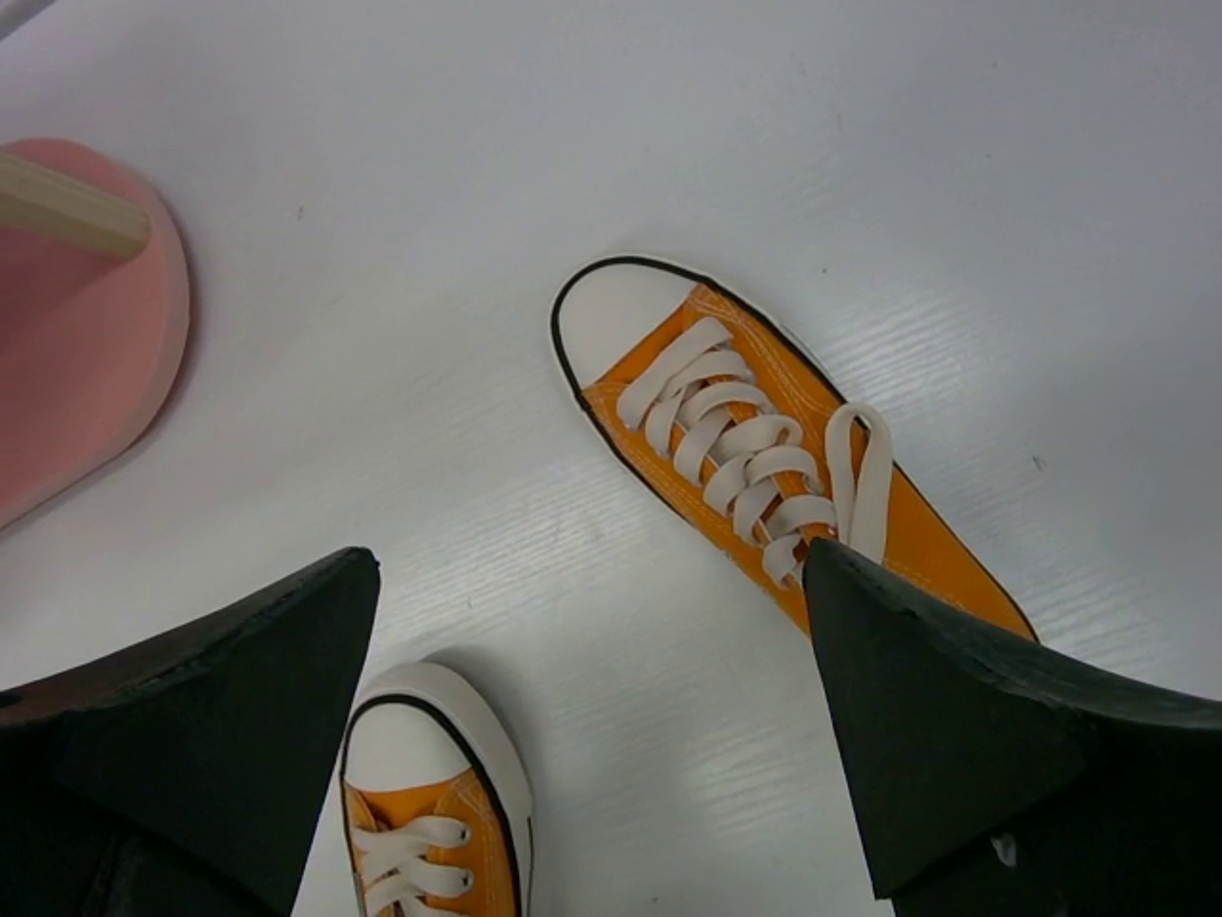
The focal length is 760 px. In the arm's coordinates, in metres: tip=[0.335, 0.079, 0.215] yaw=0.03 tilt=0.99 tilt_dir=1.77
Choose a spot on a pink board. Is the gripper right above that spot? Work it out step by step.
Pink board: pixel (90, 323)
Where the gripper would land: (714, 545)
Offset right in the picture ≈ -0.307 m
Offset up in the picture ≈ 0.115 m
Picture right, in the arm's axes = (cos(yaw), sin(yaw)) = (cos(0.03), sin(0.03)) = (1.000, 0.030)
Picture up, in the arm's axes = (-sin(yaw), cos(yaw)) = (-0.030, 1.000)
Move = offset right × picture right + offset up × picture up = -0.307 × (1.000, 0.030) + 0.115 × (-0.030, 1.000) = (-0.310, 0.106) m
New position = tip + move = (0.335, 0.079) + (-0.310, 0.106) = (0.025, 0.185) m
Distance to move = √((-0.310)² + 0.106²) = 0.328 m
Lined up (within 0.02 m)? 0.328 ≥ 0.02, so no
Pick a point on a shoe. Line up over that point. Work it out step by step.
Shoe: pixel (707, 400)
Where the gripper would land: (714, 545)
Offset right in the picture ≈ 0.007 m
Offset up in the picture ≈ 0.054 m
Picture right, in the arm's axes = (cos(yaw), sin(yaw)) = (cos(0.03), sin(0.03)) = (1.000, 0.030)
Picture up, in the arm's axes = (-sin(yaw), cos(yaw)) = (-0.030, 1.000)
Move = offset right × picture right + offset up × picture up = 0.007 × (1.000, 0.030) + 0.054 × (-0.030, 1.000) = (0.005, 0.054) m
New position = tip + move = (0.335, 0.079) + (0.005, 0.054) = (0.340, 0.133) m
Distance to move = √(0.005² + 0.054²) = 0.054 m
Already lined up (within 0.02 m)? 0.054 ≥ 0.02, so no
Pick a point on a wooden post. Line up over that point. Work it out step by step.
Wooden post: pixel (44, 201)
Where the gripper would land: (714, 545)
Offset right in the picture ≈ -0.269 m
Offset up in the picture ≈ 0.150 m
Picture right, in the arm's axes = (cos(yaw), sin(yaw)) = (cos(0.03), sin(0.03)) = (1.000, 0.030)
Picture up, in the arm's axes = (-sin(yaw), cos(yaw)) = (-0.030, 1.000)
Move = offset right × picture right + offset up × picture up = -0.269 × (1.000, 0.030) + 0.150 × (-0.030, 1.000) = (-0.274, 0.142) m
New position = tip + move = (0.335, 0.079) + (-0.274, 0.142) = (0.061, 0.221) m
Distance to move = √((-0.274)² + 0.142²) = 0.309 m
Already lined up (within 0.02 m)? 0.309 ≥ 0.02, so no
